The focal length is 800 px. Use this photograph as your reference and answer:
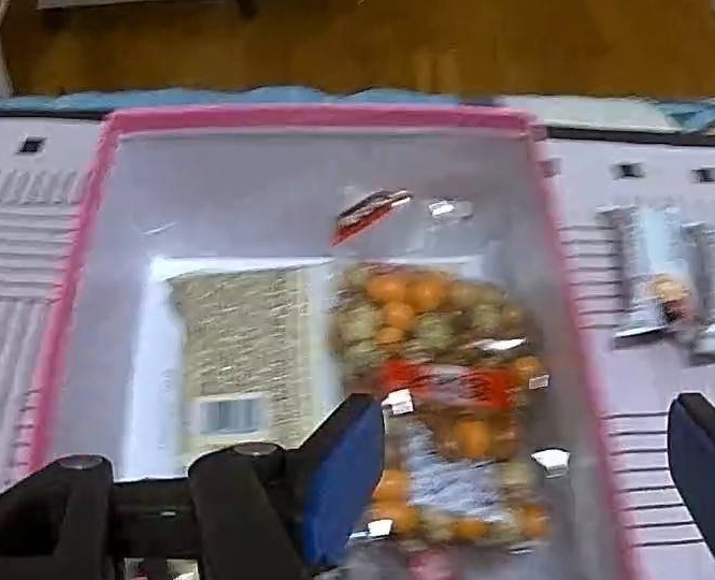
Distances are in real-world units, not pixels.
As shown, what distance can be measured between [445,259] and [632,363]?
0.115m

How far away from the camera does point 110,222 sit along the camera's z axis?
362 millimetres

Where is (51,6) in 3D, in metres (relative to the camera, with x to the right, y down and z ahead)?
(-0.518, -0.441, 1.190)

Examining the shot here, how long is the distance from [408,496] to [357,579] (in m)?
0.038

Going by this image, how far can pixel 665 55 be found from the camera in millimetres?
1267

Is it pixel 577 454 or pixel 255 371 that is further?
pixel 255 371

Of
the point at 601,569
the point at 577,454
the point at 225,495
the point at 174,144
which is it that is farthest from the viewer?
the point at 174,144

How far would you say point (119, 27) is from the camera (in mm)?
1231

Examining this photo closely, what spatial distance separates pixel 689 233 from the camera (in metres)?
0.436

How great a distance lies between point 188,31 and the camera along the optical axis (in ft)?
4.053

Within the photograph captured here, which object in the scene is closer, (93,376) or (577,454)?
(577,454)

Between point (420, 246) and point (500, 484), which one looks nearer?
point (500, 484)

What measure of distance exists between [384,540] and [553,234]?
144 mm

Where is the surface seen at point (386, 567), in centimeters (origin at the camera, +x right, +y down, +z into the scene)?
(0.8, 10.7, 29.7)

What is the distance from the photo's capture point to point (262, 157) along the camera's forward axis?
0.382 meters

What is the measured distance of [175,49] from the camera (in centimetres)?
120.5

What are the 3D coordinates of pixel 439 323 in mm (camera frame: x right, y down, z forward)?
(35, 15, 349)

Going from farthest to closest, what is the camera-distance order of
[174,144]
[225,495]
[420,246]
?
[420,246]
[174,144]
[225,495]

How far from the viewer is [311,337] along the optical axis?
361mm

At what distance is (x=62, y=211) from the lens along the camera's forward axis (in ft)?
1.495

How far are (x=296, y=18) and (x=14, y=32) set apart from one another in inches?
19.01

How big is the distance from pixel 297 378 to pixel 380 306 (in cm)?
4.8

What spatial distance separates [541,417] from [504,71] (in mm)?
988
